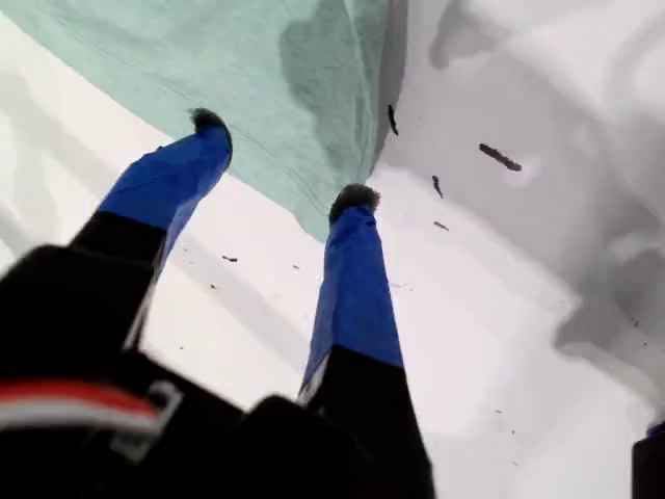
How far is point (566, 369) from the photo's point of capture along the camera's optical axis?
0.215 meters

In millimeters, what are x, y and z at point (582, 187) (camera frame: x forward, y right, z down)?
(177, 87, -21)

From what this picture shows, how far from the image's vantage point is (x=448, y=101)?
18.5 centimetres

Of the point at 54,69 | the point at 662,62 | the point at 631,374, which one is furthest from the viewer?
the point at 54,69

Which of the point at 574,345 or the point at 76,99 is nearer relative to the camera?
the point at 574,345

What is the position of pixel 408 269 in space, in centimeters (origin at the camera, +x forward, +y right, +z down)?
(23.8, 3.7, 0.9)

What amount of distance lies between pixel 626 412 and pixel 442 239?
10.2cm

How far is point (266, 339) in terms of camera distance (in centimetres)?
32.2

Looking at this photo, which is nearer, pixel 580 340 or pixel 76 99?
pixel 580 340

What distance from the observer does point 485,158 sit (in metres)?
0.189

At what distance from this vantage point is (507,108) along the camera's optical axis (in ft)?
0.575

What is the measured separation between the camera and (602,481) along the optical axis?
23.7cm

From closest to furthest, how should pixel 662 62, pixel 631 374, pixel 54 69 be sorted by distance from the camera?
pixel 662 62 → pixel 631 374 → pixel 54 69

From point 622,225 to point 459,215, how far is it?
0.057 m

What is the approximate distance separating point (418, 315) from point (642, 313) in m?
0.092

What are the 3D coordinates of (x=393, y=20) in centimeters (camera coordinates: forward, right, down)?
(18.0, 2.2, -8.0)

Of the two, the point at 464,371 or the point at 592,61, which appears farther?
the point at 464,371

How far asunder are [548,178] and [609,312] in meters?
0.058

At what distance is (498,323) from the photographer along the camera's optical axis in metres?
0.222

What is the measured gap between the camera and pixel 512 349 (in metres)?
0.224

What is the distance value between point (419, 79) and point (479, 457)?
0.199m

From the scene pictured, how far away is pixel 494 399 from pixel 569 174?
120mm

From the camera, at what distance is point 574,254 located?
0.189 meters
